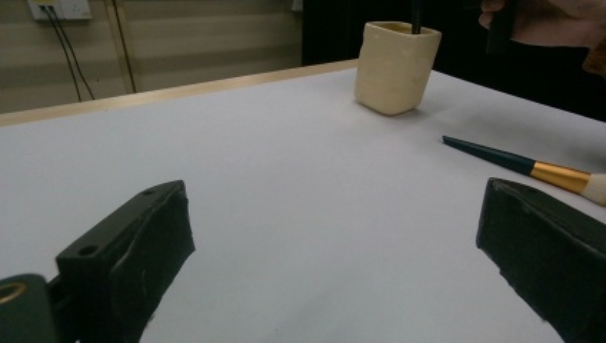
The length of the cup is what? No need to be exact.

136 millimetres

What does the cup measure across? No need to be exact.

95 millimetres

How do the gold ferrule @ (570,179) and the cup compare, which is closer to the camera?

the gold ferrule

